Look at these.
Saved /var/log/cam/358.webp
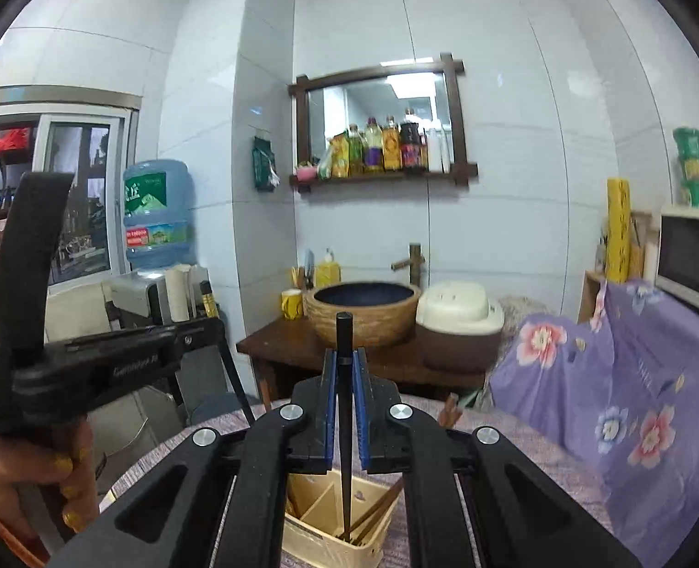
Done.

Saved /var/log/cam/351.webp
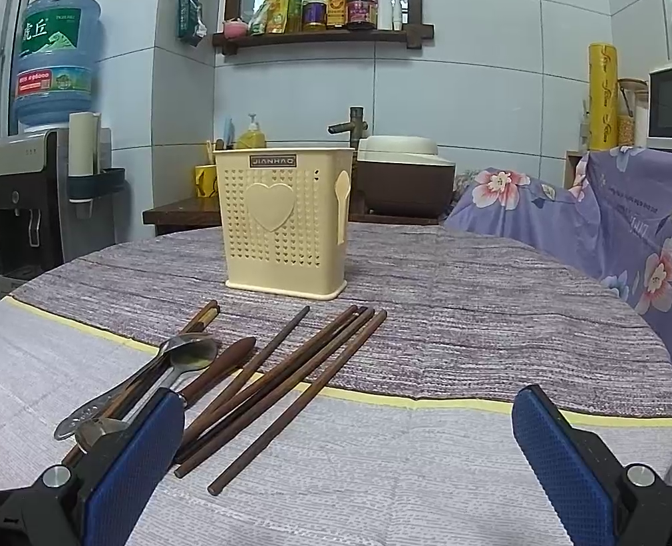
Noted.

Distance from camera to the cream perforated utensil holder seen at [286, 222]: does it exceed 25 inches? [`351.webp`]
No.

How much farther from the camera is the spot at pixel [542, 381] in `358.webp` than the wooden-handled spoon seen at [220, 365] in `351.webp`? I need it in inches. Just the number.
10.4

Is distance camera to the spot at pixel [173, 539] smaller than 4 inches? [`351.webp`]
No.

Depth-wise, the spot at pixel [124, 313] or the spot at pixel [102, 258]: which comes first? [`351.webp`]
spot at pixel [124, 313]

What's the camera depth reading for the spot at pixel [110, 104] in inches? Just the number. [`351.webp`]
40.5

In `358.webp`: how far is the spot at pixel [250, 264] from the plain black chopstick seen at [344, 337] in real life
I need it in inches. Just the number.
36.8

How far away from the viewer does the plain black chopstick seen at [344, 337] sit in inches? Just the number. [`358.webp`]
4.6

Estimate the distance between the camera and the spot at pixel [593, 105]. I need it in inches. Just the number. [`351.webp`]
39.2

